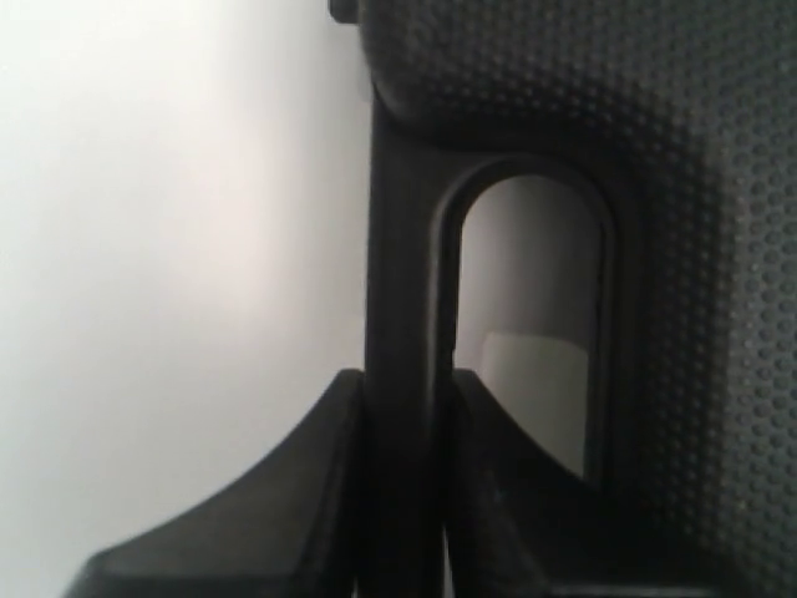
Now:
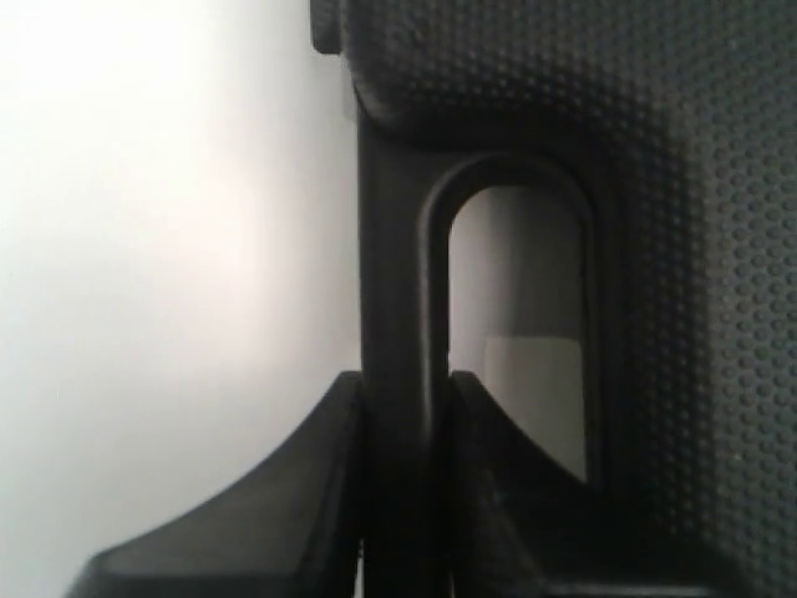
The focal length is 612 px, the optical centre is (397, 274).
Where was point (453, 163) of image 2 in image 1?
moved
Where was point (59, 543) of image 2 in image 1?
[102, 351]
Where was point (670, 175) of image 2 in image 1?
moved
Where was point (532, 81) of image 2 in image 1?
moved
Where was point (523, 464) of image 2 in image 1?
on the gripper
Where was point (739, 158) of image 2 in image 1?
moved
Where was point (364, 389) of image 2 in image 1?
on the gripper
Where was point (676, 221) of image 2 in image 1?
moved
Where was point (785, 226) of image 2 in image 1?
out of view
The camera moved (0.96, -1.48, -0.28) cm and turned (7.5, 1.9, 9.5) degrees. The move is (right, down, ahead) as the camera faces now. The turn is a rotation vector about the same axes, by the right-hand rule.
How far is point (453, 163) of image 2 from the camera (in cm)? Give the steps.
Match in image 1: it moved, so can't triangulate
Estimated depth: about 9.7 cm
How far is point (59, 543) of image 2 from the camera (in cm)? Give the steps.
Match in image 1: (102, 351)
Lens distortion: small
Corrected for the turn = (102, 351) rotated by (-7.5, -1.9, -9.5) degrees = (91, 488)
Disparity in y = 488 - 543 = -55 px
Pixels from centre = 488 - 274 = 214 px
Depth = (focal length * move down - pixels from centre * move ahead) / disparity = (612 * (-1.48) - 214 * (-0.28)) / (-55) = (-905.76 - (-59.92)) / (-55) = -845.84 / (-55) = 15.4 cm
